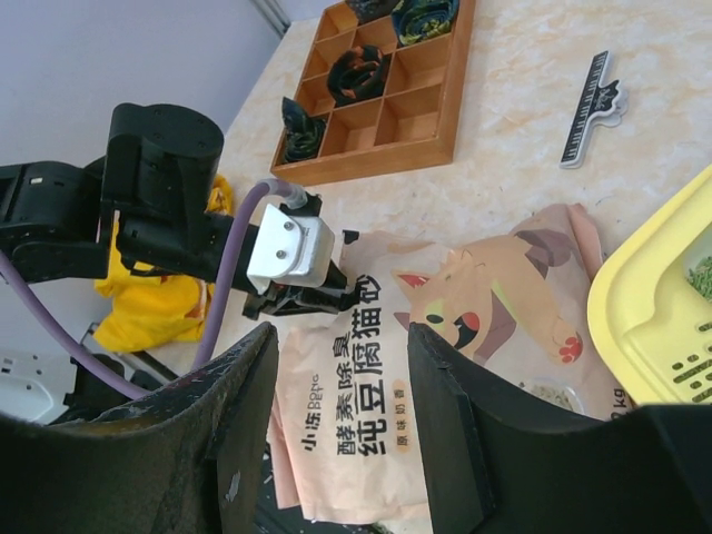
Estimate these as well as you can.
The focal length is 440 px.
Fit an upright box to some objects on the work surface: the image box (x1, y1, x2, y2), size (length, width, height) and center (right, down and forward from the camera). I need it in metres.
- black and white comb: [560, 51, 627, 168], [0.144, 0.042, 0.022], [0.252, -0.165, 0.447] m

